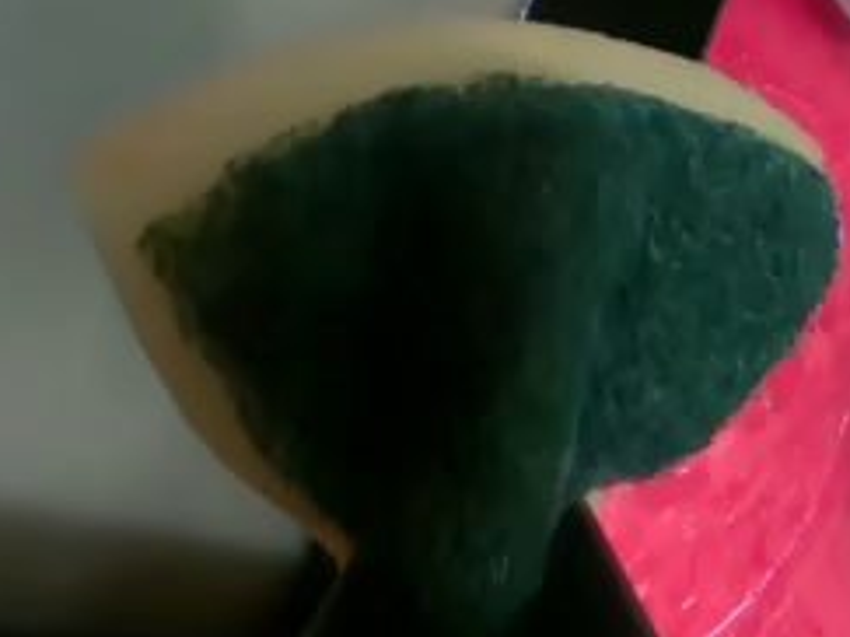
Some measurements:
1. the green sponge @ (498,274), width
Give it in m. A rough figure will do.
0.04 m
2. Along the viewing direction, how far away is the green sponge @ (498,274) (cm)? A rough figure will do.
8 cm
